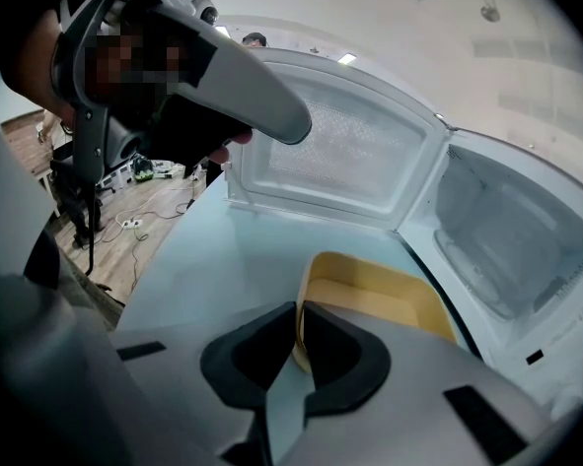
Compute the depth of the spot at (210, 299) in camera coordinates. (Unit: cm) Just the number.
14.1
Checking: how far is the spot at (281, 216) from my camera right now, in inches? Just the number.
10.7
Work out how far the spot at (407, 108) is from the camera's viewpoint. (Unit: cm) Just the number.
14.5
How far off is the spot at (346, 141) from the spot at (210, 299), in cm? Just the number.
28.0
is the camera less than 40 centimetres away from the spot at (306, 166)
yes
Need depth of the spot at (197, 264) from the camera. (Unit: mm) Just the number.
168
